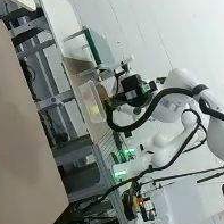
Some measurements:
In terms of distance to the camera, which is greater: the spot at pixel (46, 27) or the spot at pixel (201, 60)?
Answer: the spot at pixel (201, 60)
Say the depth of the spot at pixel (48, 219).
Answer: ~3.4 ft
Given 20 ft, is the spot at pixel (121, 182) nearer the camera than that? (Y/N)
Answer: Y
